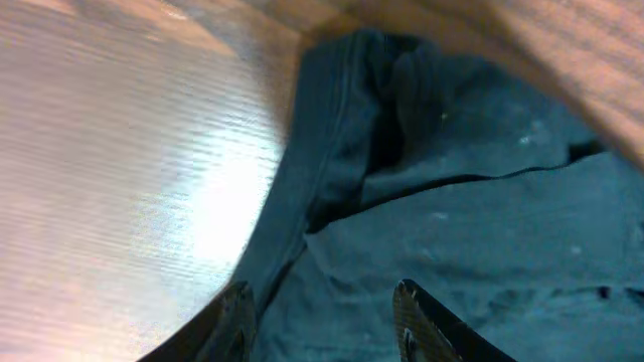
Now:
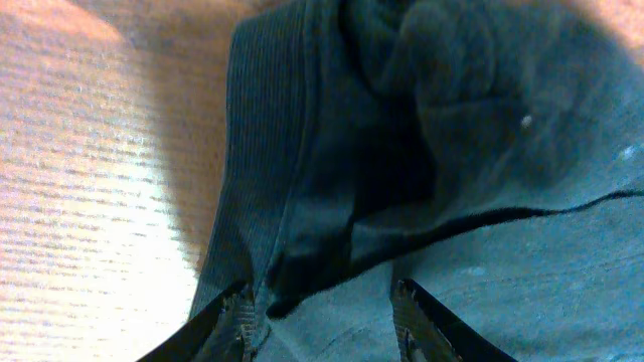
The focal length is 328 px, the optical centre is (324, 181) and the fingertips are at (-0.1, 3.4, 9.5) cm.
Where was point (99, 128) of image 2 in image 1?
[213, 107]
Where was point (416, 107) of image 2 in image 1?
[397, 107]
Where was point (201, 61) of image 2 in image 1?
[277, 69]
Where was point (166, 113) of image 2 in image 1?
[255, 99]
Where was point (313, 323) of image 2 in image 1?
[334, 241]
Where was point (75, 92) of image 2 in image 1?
[203, 84]
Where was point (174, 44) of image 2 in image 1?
[262, 59]
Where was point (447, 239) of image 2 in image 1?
[424, 192]
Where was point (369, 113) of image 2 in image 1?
[377, 107]
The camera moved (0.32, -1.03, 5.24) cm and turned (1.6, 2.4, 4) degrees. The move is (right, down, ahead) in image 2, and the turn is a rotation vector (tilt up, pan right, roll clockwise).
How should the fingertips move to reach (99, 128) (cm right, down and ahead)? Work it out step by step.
Same point in image 1: (213, 107)
Lens distortion: small
Without the rotation = (213, 107) rotated by (-1.6, -2.4, -4) degrees = (193, 124)
Disparity in x = 193 - 99 = 94 px
Pixels from centre = 193 - 324 = -131 px
Depth = (focal length · move right - pixels from centre · move ahead) / disparity = (328 · 0.32 - (-131) · 5.24) / 94 = (104.96 - (-686.44)) / 94 = 791.4 / 94 = 8.4 cm
Right of the camera = (x - centre x) · depth / focal length = (99 - 324) · 8.4 / 328 = -5.8 cm
Down from the camera = (y - centre y) · depth / focal length = (128 - 181) · 8.4 / 328 = -1.4 cm
From the fingertips = (right, down, depth) - fingertips = (-5.8, -1.4, 8.4) - (-0.1, 3.4, 9.5) = (-5.7, -4.8, -1.1) cm
Between the fingers? no
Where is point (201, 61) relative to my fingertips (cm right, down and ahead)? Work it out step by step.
Same point in image 1: (277, 69)
Lens distortion: small
Without the rotation = (277, 69) rotated by (-1.6, -2.4, -4) degrees = (256, 82)
Disparity in x = 256 - 201 = 55 px
Pixels from centre = 256 - 324 = -68 px
Depth = (focal length · move right - pixels from centre · move ahead) / disparity = (328 · 0.32 - (-68) · 5.24) / 55 = (104.96 - (-356.32)) / 55 = 461.28 / 55 = 8.4 cm
Right of the camera = (x - centre x) · depth / focal length = (201 - 324) · 8.4 / 328 = -3.2 cm
Down from the camera = (y - centre y) · depth / focal length = (61 - 181) · 8.4 / 328 = -3.1 cm
From the fingertips = (right, down, depth) - fingertips = (-3.2, -3.1, 8.4) - (-0.1, 3.4, 9.5) = (-3.1, -6.5, -1.1) cm
Between the fingers? no
